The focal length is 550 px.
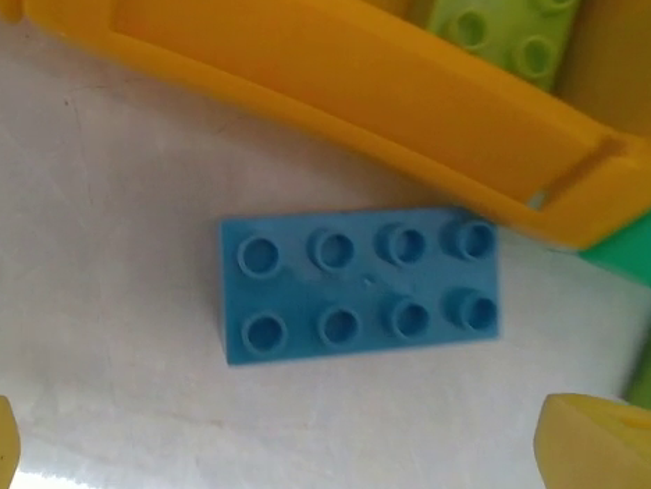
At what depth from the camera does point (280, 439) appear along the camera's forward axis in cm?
14.0

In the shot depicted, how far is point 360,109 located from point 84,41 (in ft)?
0.170

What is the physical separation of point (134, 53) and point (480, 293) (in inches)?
3.45

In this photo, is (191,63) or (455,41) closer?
(191,63)

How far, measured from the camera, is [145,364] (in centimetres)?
12.9

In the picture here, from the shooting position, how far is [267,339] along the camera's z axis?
0.116 metres

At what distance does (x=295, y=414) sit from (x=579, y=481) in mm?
70

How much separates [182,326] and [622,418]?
0.091 m

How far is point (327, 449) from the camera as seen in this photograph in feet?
0.470

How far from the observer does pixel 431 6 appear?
4.72 inches

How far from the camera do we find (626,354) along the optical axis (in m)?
0.164

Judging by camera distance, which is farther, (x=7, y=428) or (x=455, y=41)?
(x=455, y=41)

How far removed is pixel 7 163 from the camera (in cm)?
11.7

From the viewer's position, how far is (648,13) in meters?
0.111

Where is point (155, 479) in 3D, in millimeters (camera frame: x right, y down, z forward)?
(-42, 58, 132)

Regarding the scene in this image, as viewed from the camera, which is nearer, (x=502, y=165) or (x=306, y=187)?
(x=502, y=165)

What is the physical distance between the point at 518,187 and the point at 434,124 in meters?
0.023

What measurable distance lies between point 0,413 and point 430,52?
0.306 feet

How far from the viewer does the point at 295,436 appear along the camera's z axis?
14.1 centimetres

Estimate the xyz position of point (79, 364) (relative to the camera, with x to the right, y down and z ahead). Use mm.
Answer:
(-58, 28, 125)

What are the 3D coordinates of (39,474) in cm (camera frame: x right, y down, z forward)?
(-6.8, 5.5, 12.5)
